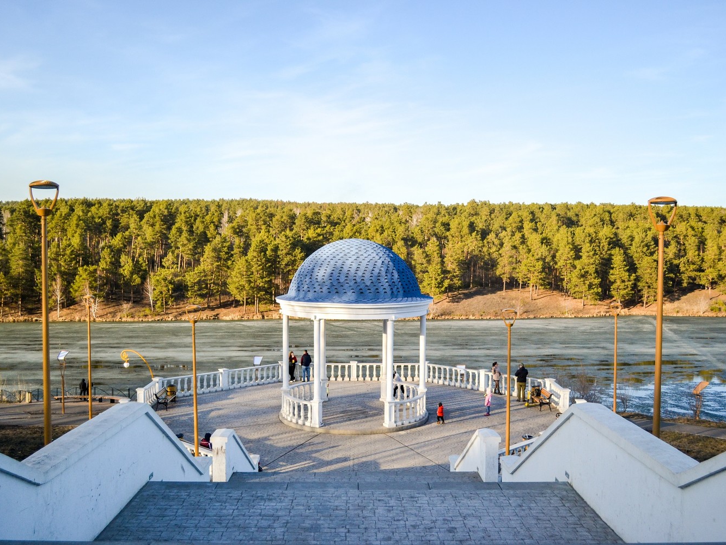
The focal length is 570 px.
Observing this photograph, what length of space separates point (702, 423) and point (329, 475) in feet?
50.6

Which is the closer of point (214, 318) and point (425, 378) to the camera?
point (425, 378)

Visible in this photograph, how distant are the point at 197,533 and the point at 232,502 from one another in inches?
40.6

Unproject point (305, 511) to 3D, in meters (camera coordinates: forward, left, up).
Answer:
(6.90, 0.70, -2.92)

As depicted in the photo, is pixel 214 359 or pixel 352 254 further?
pixel 214 359

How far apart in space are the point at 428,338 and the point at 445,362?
1430 cm

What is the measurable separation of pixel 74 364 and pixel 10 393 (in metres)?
11.8

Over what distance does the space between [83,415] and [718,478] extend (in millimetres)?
20428

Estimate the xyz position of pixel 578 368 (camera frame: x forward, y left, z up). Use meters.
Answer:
(35.46, -13.42, -5.97)

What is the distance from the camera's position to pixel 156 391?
19.0 m

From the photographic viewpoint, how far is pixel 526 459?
31.6 ft

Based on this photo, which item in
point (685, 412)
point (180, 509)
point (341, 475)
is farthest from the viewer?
point (685, 412)

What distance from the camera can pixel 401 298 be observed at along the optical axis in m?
17.4

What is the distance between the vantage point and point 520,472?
392 inches

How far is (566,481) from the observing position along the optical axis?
7.92 m

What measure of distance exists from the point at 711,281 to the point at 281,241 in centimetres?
5762

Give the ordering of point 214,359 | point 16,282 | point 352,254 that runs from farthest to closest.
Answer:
1. point 16,282
2. point 214,359
3. point 352,254

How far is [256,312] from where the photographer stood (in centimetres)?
7006

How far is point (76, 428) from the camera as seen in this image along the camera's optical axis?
6.58 meters

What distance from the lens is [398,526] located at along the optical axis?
653 centimetres

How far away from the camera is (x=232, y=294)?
7145 centimetres

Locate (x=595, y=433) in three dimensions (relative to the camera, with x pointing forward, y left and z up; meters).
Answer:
(7.12, -2.91, -2.02)

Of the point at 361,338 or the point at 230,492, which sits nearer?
the point at 230,492
